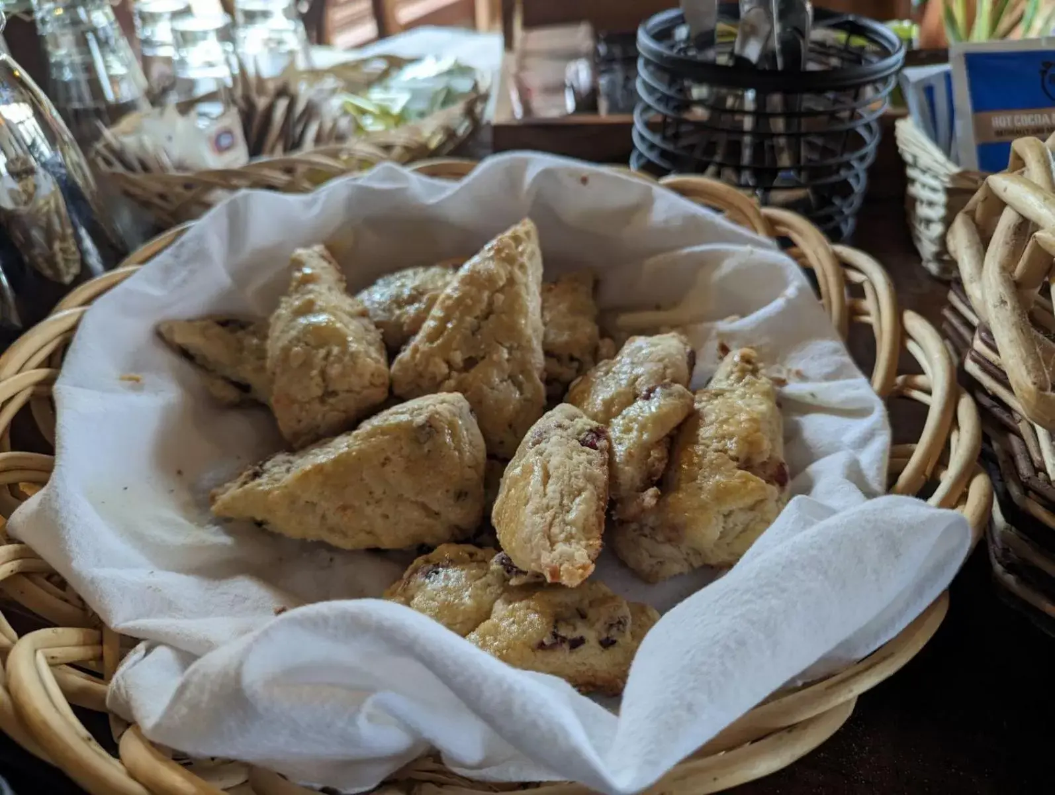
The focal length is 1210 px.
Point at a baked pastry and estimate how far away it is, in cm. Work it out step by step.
Location: (372, 480)
Endpoints: (214, 512), (484, 457)
Size in pixels = √((484 - 214)² + (512 - 457)²) = 276 px
True size ≈ 11.1 cm
Depth = focal length · true size / size in pixels = 1210 · 11.1 / 276 = 48.7 cm
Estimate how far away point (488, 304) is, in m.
0.521
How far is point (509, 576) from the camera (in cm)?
45.6
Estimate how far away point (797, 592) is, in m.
0.408
